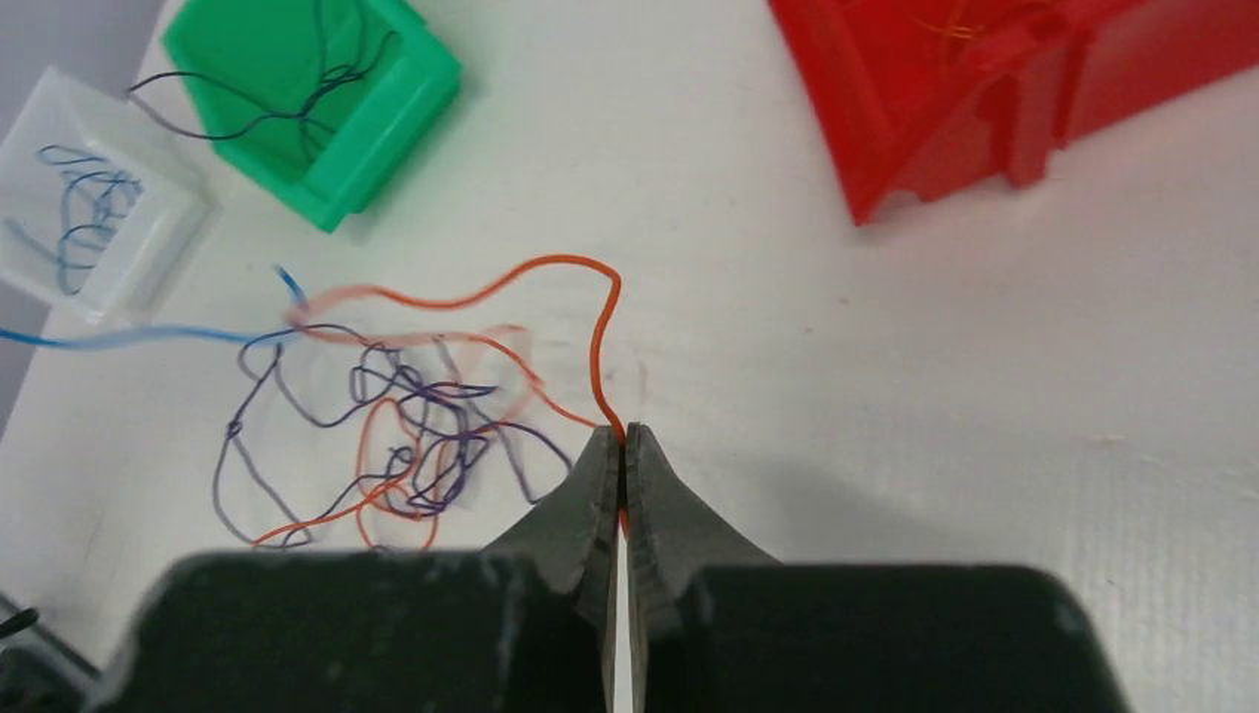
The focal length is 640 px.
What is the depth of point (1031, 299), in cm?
20.8
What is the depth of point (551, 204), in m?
0.320
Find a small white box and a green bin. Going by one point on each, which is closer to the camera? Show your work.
Small white box: at (103, 192), depth ≈ 52.6 cm
Green bin: at (265, 51), depth ≈ 42.3 cm
Compare the depths: 42.3 < 52.6
Answer: green bin
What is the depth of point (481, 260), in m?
0.333
